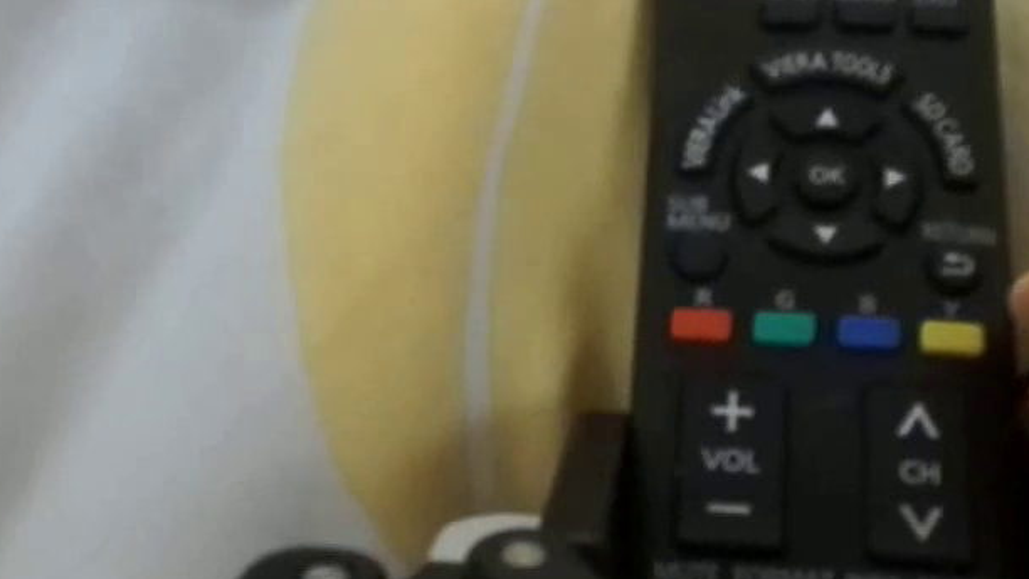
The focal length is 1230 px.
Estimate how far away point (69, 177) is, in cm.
18.4
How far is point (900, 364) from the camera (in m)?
0.148
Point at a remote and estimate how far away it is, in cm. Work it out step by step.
Pixel: (824, 352)
Opposite edges: (637, 330), (1008, 313)
Size in the image = sqrt((1008 - 637)**2 + (330 - 313)**2) = 371 px
Physical size ~ 4.5 cm
Depth = focal length * physical size / size in the image = 1230 * 4.5 / 371 = 14.9 cm
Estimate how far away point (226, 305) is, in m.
0.173
